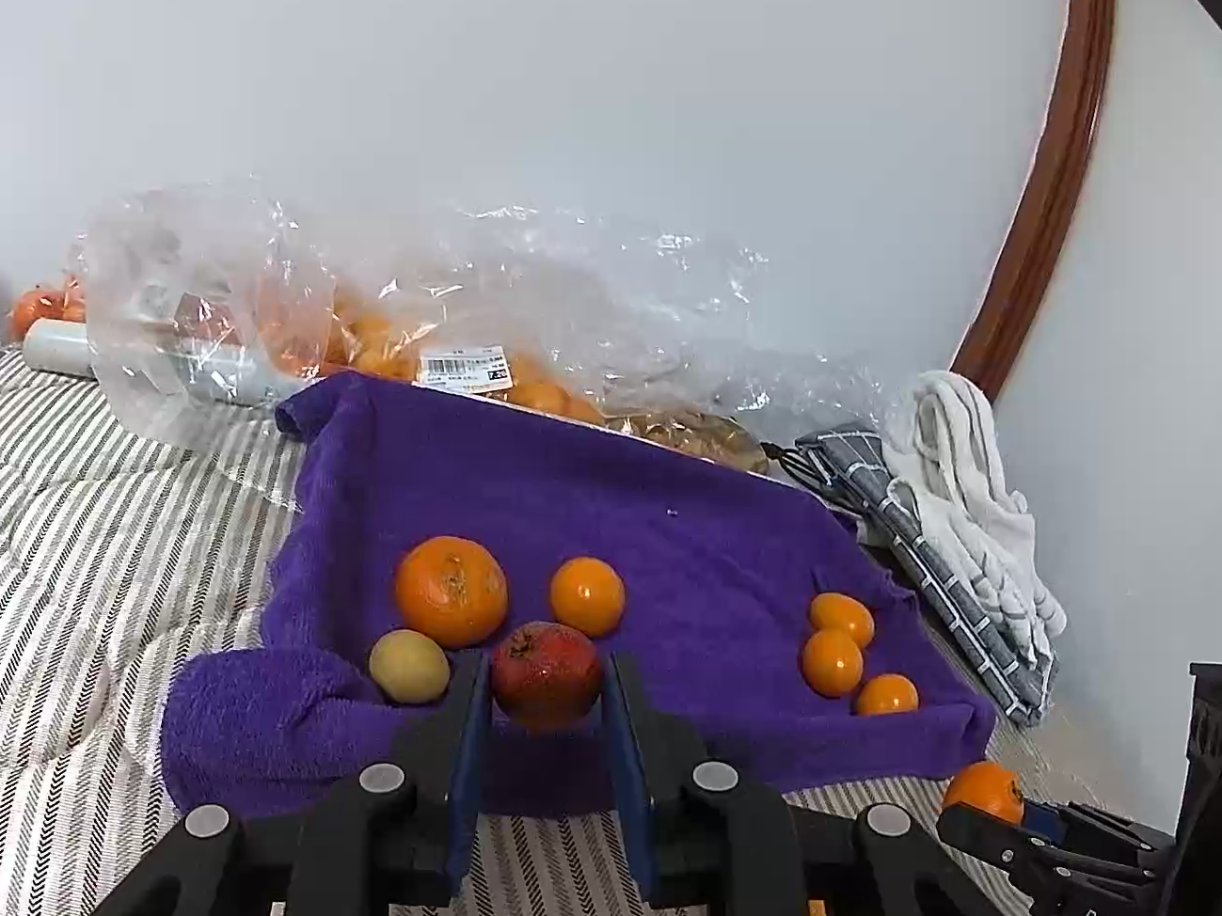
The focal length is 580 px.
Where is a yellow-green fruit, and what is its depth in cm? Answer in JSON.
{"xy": [410, 667], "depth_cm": 17.0}
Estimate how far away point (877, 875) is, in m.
0.06
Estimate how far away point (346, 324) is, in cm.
33.9
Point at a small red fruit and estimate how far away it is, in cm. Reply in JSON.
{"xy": [546, 667], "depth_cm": 11.3}
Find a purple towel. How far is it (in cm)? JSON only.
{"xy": [723, 557], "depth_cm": 33.3}
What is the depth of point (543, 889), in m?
0.15
